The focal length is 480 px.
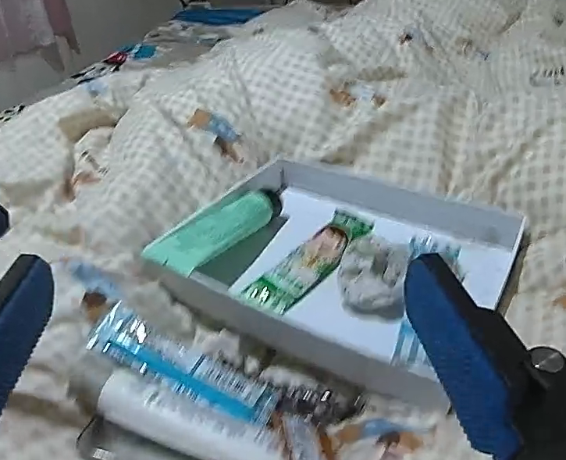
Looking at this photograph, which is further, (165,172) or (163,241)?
(165,172)

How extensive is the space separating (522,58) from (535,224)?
16.08 inches

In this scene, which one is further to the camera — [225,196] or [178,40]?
[178,40]

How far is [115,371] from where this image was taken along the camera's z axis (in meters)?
0.284

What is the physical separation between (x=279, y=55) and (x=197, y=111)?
13.2cm

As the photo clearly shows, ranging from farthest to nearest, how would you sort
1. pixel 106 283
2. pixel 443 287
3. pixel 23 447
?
1. pixel 106 283
2. pixel 23 447
3. pixel 443 287

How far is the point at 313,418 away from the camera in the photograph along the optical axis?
309 millimetres

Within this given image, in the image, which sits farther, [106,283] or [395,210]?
[395,210]

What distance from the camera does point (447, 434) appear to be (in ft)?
0.822

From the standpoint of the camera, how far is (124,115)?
587 mm

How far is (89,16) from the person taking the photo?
5.839 feet

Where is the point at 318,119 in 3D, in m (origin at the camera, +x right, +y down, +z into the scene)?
(0.040, -0.122, 0.523)

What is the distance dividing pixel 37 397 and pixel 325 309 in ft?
0.726

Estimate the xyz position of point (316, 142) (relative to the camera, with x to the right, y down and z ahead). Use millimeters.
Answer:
(37, -94, 517)

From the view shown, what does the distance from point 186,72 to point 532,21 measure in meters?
0.625

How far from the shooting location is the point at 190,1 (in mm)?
2188

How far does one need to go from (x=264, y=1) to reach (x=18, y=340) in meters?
3.104

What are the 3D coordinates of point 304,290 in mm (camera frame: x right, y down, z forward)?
(18, 49, 392)

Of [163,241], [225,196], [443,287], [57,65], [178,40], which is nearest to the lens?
[443,287]

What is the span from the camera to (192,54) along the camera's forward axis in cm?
135.0

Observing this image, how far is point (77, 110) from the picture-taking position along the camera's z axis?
0.555 meters

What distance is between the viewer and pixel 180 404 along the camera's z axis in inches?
10.93

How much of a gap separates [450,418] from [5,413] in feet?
0.877
